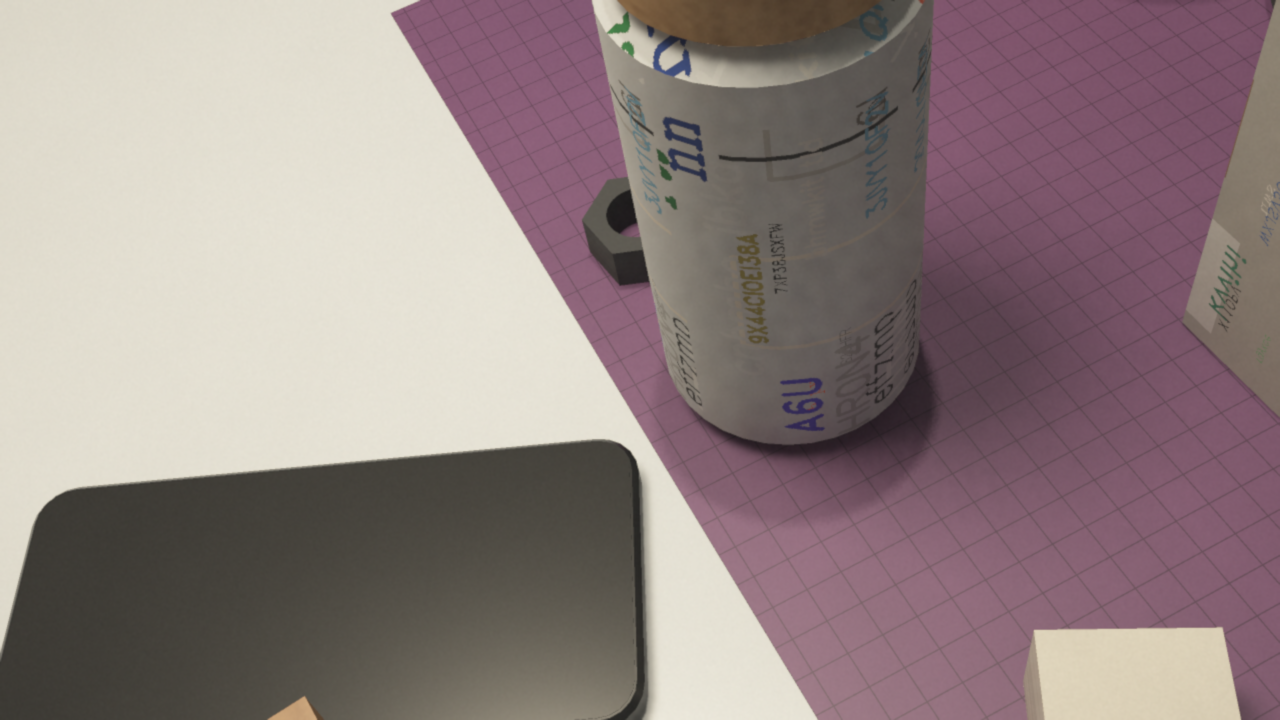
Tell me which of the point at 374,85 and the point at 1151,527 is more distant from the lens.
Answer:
point at 374,85
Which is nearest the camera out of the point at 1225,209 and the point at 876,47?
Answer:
point at 876,47
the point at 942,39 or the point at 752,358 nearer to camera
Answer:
point at 752,358
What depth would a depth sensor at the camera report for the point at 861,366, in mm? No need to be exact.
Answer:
314
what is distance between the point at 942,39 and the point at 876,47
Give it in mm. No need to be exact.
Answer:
180
